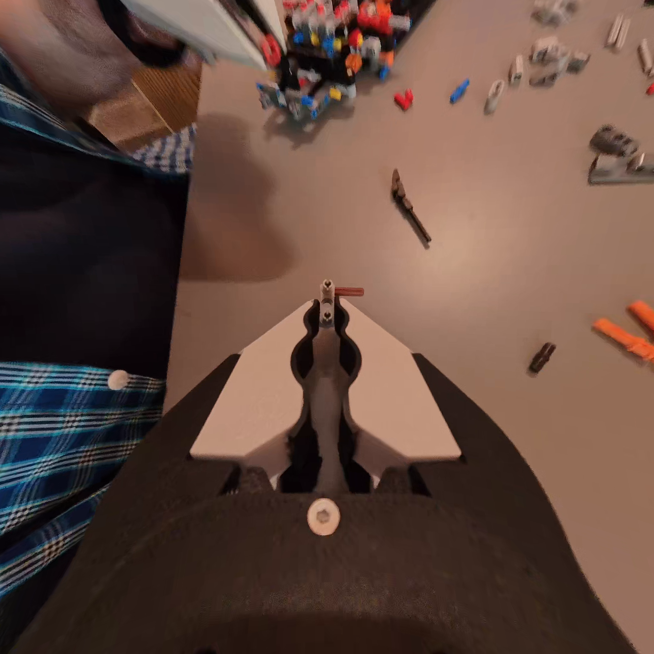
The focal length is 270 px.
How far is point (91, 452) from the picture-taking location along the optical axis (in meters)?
0.140

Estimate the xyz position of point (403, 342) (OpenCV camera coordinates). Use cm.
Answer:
(4.5, 0.9, 15.9)

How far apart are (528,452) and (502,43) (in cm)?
28.3

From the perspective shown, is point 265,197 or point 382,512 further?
point 265,197

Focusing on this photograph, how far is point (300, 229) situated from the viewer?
20.0 cm

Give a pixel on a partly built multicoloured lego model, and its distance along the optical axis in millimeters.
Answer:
(329,53), 197 millimeters

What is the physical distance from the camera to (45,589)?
13.6 cm

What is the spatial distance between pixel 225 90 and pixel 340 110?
0.431ft

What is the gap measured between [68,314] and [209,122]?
224 millimetres

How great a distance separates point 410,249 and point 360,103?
0.465ft

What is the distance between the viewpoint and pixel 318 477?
5.83 inches

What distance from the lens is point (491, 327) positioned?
5.91 inches

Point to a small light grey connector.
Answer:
(326, 300)

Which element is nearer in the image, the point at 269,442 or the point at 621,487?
the point at 269,442

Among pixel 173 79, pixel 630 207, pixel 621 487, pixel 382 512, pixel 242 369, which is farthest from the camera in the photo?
pixel 173 79

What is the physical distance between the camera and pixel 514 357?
14.3 centimetres

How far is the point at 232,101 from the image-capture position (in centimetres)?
26.1

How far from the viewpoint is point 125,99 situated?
1.792 metres

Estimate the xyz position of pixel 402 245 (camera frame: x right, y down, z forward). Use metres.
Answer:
(0.048, -0.052, 0.177)

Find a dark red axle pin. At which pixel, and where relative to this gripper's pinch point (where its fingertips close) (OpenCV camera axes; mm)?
(349, 291), offset (12, -4, -3)
